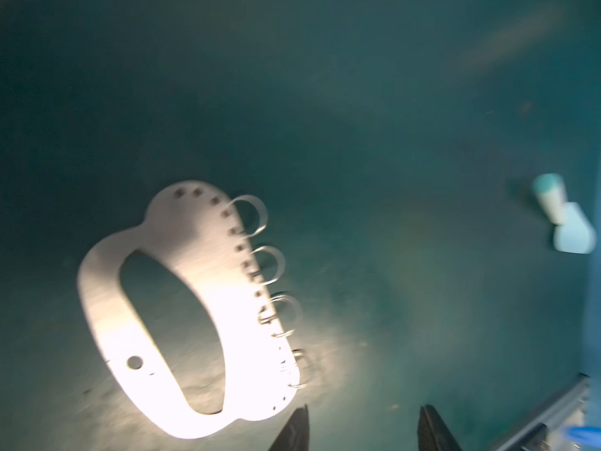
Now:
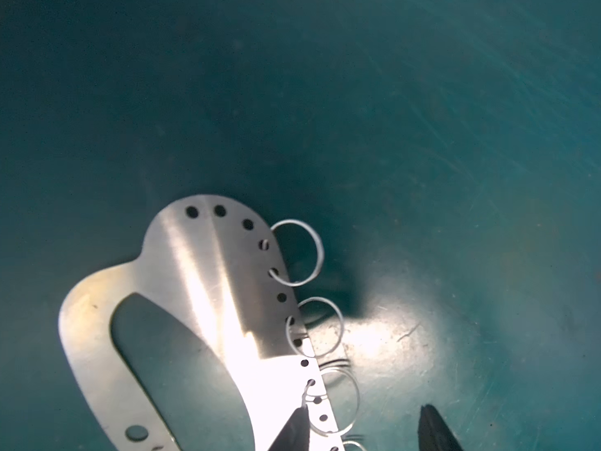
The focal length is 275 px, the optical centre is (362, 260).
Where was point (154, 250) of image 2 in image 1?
[153, 218]
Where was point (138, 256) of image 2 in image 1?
[141, 222]
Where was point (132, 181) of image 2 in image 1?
[138, 175]
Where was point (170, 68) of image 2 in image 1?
[164, 110]
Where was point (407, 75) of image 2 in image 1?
[301, 117]
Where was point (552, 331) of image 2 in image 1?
[408, 263]
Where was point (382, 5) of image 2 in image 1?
[283, 83]
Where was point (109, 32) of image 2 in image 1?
[127, 89]
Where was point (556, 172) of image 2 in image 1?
[389, 169]
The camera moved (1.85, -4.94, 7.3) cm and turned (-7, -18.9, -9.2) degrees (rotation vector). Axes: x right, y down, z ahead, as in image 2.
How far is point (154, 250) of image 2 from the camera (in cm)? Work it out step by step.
In image 1: (153, 218)
Lens distortion: small
Corrected for the turn = (153, 218) rotated by (7, 18.9, 9.2) degrees = (277, 170)
Parallax in x = 277 − 154 = 123 px
Pixels from centre = 277 − 362 = -85 px
Depth = (focal length × move right − pixels from centre × move ahead) ÷ parallax = (275 × 1.85 − (-85) × 7.3) ÷ 123 = (508.75 − (-620.5)) ÷ 123 = 1129.25 ÷ 123 = 9.2 cm
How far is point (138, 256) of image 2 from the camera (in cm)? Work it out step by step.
In image 1: (141, 222)
Lens distortion: small
Corrected for the turn = (141, 222) rotated by (7, 18.9, 9.2) degrees = (268, 173)
Parallax in x = 268 − 138 = 130 px
Pixels from centre = 268 − 362 = -94 px
Depth = (focal length × move right − pixels from centre × move ahead) ÷ parallax = (275 × 1.85 − (-94) × 7.3) ÷ 130 = (508.75 − (-686.2)) ÷ 130 = 1194.95 ÷ 130 = 9.2 cm
